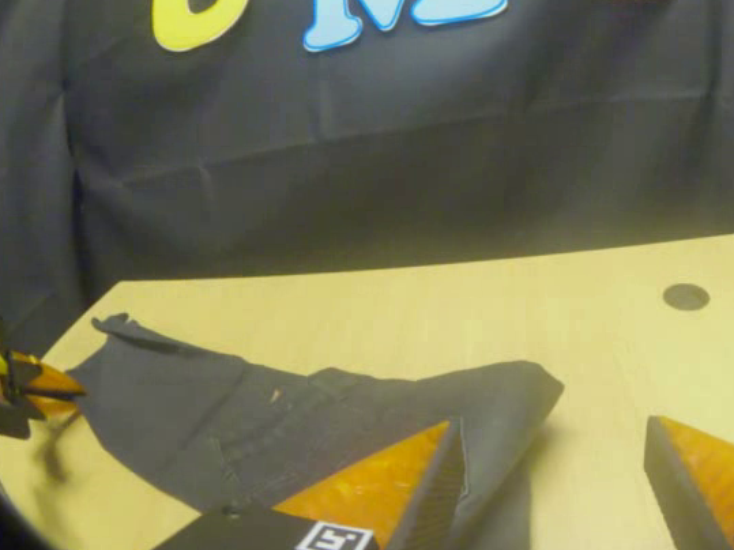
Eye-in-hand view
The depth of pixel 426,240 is 81.7 cm.
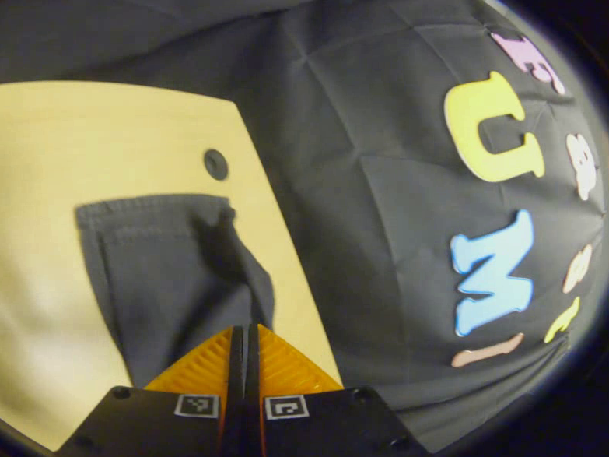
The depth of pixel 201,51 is 66.3 cm.
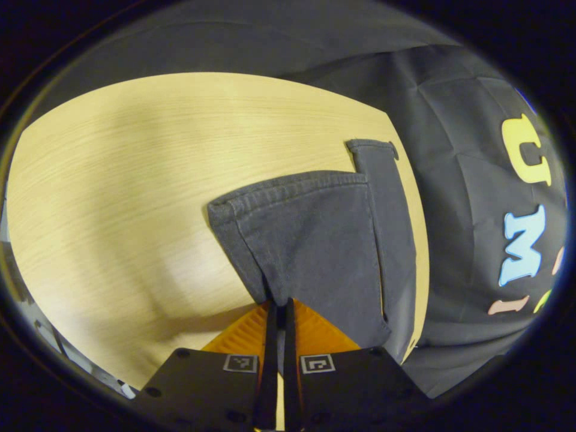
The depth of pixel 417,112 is 60.1 cm.
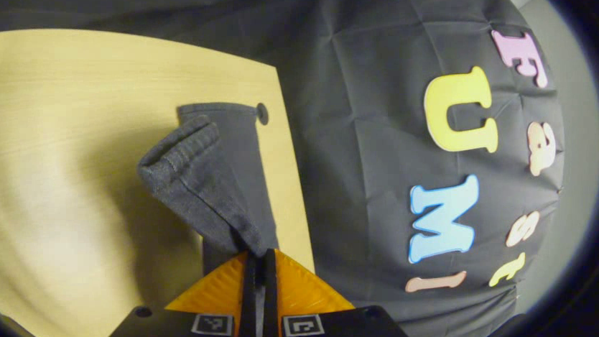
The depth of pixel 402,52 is 75.3 cm.
